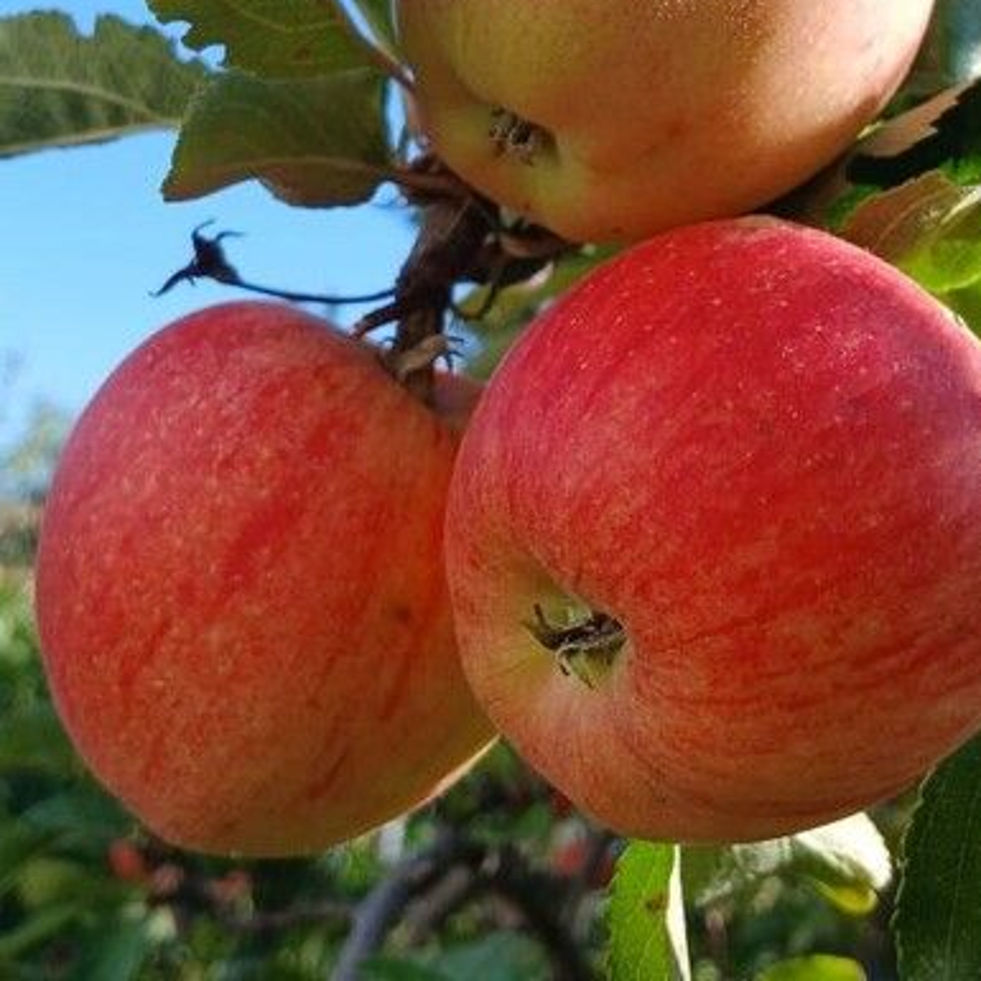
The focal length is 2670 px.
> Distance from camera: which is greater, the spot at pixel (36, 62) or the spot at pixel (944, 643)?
the spot at pixel (36, 62)
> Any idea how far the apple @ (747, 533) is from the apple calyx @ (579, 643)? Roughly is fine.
30 mm
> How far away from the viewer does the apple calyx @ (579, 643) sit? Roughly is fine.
311 mm
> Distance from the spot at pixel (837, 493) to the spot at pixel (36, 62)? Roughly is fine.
159 mm
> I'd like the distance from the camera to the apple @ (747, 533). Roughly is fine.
292 mm
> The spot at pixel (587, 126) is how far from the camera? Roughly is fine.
329 mm
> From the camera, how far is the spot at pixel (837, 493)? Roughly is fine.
292 mm
